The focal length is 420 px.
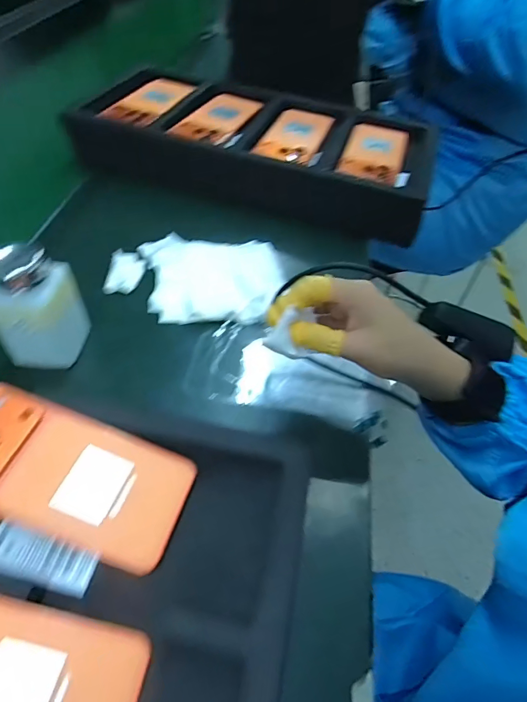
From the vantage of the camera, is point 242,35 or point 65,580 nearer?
point 65,580

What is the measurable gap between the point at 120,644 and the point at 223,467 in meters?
0.12

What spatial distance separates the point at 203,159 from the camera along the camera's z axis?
52.1 centimetres

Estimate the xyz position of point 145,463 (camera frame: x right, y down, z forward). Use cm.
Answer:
(-8.4, 8.0, 29.6)

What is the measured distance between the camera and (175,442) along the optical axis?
0.32 m

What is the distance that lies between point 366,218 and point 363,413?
0.792 feet

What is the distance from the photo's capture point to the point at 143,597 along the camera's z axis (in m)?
0.25

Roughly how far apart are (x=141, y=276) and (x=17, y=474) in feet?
0.80

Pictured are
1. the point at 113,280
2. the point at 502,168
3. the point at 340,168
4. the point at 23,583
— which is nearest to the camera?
the point at 23,583

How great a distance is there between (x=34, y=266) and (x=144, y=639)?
0.860 feet

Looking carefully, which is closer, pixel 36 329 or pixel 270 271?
pixel 36 329

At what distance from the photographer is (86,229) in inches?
21.54

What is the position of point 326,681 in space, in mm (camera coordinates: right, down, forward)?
(36, 192, 242)

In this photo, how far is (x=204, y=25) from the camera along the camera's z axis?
978mm

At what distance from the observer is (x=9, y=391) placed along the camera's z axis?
11.80 inches

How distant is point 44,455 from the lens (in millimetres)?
281

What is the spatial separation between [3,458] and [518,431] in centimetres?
34.4

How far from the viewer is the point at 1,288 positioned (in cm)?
31.4

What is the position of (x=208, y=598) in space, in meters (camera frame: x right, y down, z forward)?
(-0.032, 0.145, 0.244)

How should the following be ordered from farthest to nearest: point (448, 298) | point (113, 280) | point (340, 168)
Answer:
point (448, 298) > point (340, 168) > point (113, 280)

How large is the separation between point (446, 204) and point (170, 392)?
0.71m

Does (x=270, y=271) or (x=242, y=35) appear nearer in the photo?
(x=270, y=271)

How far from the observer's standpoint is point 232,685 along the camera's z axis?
21.9cm
